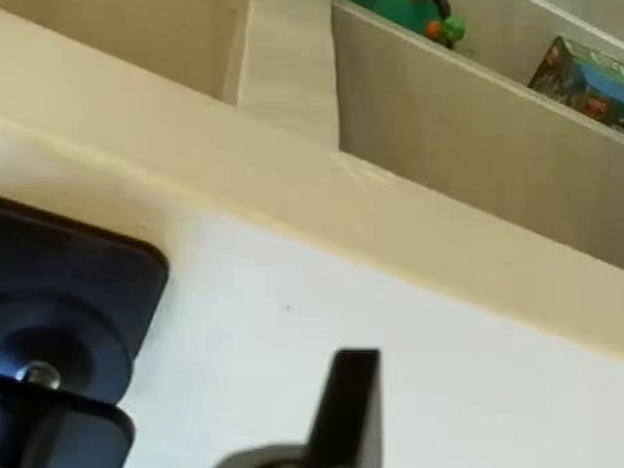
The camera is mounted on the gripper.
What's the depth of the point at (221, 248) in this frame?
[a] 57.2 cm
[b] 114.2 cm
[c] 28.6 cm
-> c
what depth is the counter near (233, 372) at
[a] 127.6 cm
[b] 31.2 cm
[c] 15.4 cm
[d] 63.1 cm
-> b
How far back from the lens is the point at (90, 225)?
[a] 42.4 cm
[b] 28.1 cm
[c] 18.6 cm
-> b
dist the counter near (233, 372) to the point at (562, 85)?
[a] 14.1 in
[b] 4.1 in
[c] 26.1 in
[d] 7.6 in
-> c
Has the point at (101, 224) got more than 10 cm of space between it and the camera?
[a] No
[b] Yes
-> b
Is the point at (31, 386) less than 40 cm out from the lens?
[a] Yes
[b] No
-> a
